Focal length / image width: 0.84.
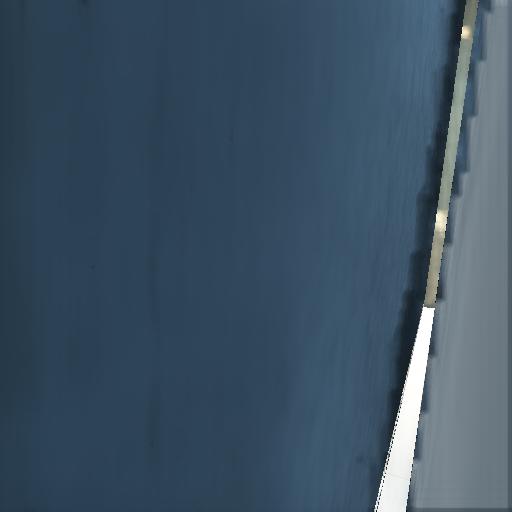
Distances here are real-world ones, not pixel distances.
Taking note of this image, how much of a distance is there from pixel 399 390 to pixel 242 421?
1933 mm

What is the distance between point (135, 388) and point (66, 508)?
0.134ft

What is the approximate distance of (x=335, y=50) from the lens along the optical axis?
336 mm

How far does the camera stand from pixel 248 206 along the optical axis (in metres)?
0.227

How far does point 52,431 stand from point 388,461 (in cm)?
204.3

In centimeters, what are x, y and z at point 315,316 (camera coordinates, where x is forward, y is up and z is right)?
(38.8, -5.4, 5.3)

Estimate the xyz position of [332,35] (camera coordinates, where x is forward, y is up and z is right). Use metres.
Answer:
(0.324, 0.164, 0.057)

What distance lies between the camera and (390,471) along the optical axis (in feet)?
5.955

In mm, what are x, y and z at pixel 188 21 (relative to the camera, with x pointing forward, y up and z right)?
(159, 85, -25)

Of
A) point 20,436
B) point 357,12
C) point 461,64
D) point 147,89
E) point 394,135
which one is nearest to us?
point 20,436

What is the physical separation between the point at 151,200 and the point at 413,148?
101.7 centimetres

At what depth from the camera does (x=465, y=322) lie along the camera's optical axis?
0.222 feet

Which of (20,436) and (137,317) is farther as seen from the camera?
(137,317)

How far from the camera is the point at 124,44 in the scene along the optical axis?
131 mm

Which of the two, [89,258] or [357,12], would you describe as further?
[357,12]

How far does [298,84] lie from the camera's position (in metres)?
0.272

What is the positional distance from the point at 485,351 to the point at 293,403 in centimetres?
33.9

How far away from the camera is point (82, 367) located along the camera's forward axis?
0.435 feet

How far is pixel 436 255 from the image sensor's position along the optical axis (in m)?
4.203

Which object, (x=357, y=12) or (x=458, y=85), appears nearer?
(x=357, y=12)

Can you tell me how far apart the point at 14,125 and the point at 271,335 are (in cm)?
21.3

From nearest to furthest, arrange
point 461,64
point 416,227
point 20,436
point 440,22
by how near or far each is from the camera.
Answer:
1. point 20,436
2. point 440,22
3. point 416,227
4. point 461,64

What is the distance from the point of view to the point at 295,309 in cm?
32.9
